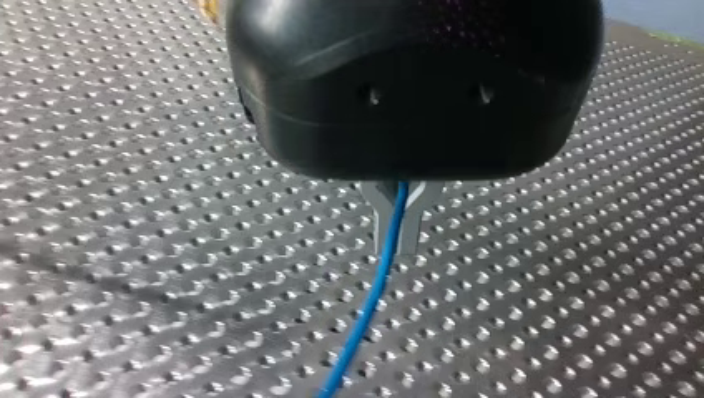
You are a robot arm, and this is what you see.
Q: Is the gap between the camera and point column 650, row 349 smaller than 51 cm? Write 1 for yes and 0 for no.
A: 1
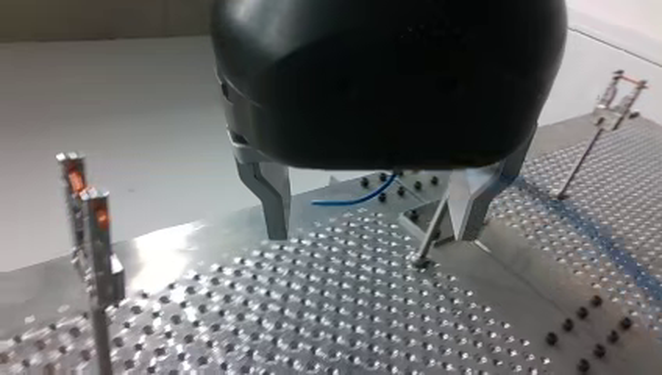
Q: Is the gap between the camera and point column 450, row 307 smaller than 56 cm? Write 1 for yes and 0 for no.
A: 1
